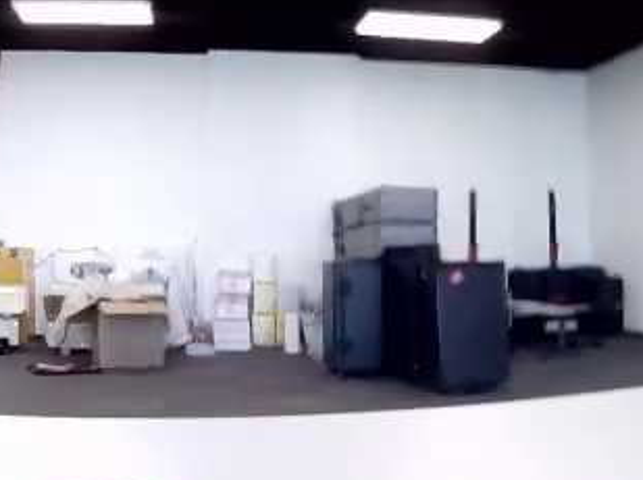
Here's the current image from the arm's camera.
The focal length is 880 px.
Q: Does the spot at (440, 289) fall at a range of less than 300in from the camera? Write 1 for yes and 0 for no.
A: 1
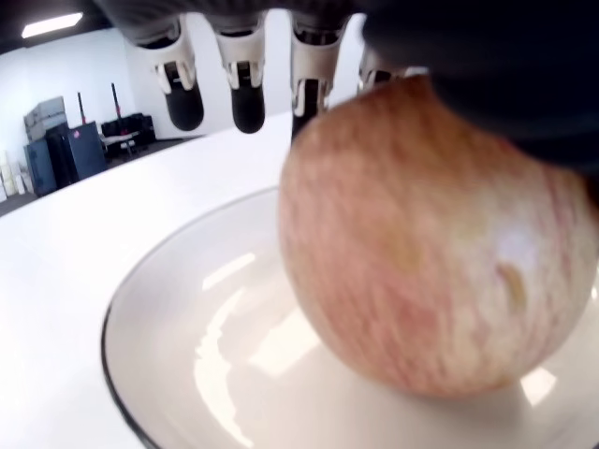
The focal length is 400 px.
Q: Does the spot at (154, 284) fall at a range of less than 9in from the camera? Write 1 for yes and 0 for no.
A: 1
